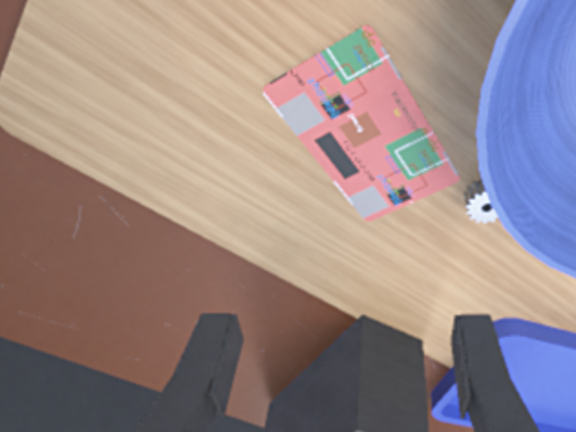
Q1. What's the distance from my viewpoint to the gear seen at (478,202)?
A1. 21.9cm

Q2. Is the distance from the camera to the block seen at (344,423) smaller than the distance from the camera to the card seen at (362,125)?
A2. Nope

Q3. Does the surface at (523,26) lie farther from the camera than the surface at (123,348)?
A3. Nope

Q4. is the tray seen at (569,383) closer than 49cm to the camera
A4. Yep

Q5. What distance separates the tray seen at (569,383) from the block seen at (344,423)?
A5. 17.8cm

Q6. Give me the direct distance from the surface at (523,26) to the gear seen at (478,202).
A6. 9.2cm

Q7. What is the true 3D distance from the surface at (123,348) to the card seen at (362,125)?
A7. 24.2cm

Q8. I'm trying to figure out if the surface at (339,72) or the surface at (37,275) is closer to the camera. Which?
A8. The surface at (339,72)

